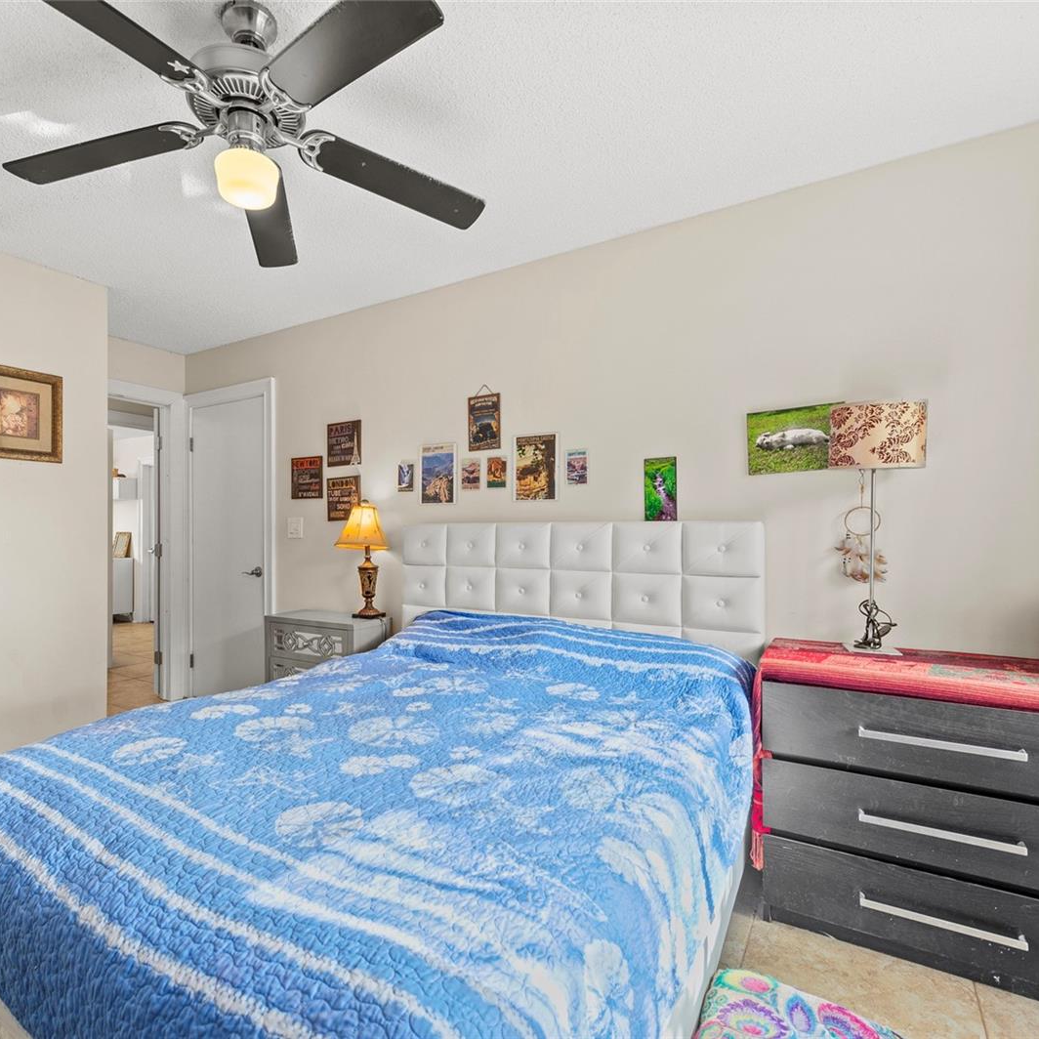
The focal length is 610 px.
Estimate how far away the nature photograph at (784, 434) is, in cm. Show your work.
Opposite edges: (746, 438), (828, 438)
Real size ≈ 31.0 cm
Size in pixels = 828 - 746 = 82 px
Depth = focal length · real size / size in pixels = 610 · 31.0 / 82 = 230.6 cm
